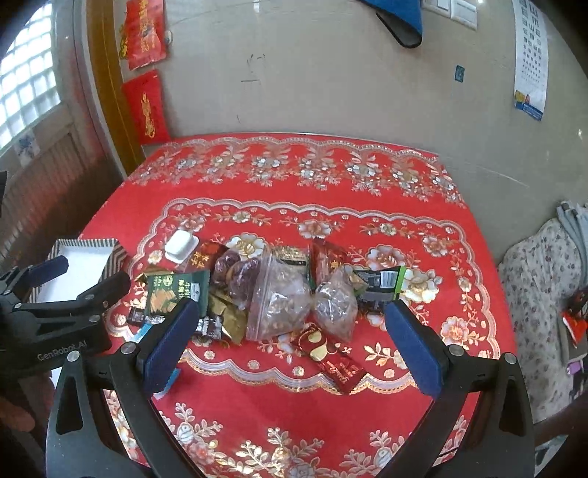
- Can you tell how far the red bar at (330,356) is from the camera?
- 21cm.
- What's the straight distance from the red bar at (330,356) over to the spot at pixel (295,69)?
- 60cm.
- Is the spot at pixel (363,308) or is the spot at pixel (372,107) the farther one from the camera?
- The spot at pixel (372,107).
- The spot at pixel (378,400) or the spot at pixel (174,258): which one is nearer the camera?
- The spot at pixel (378,400).
- Compare the spot at pixel (295,69) with the spot at pixel (472,322): which one is closer to the camera?
- The spot at pixel (472,322).
- What distance separates the spot at pixel (401,160) from the camera?
- 49cm.
- how far away is the spot at pixel (378,400) from the spot at pixel (401,160)
- 51cm.
